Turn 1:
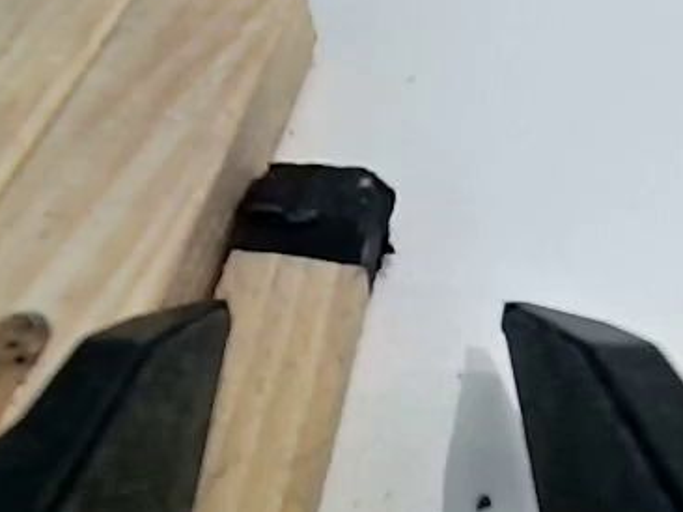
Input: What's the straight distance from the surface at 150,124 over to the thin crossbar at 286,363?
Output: 57 mm
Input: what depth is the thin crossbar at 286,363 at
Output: 99 mm
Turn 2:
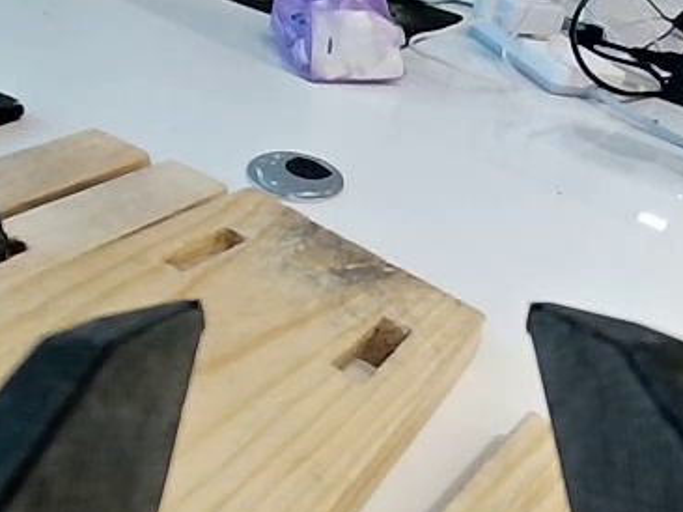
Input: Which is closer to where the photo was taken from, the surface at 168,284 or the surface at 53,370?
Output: the surface at 53,370
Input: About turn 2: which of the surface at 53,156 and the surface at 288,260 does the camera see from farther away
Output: the surface at 53,156
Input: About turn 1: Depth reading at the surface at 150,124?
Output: 118 mm
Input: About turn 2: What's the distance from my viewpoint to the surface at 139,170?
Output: 285 mm
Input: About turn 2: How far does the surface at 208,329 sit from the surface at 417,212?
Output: 178 mm
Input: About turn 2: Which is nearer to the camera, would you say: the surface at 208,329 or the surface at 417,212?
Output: the surface at 208,329
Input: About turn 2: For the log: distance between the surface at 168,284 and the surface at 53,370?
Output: 146 mm
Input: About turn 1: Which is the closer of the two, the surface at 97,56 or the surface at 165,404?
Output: the surface at 165,404
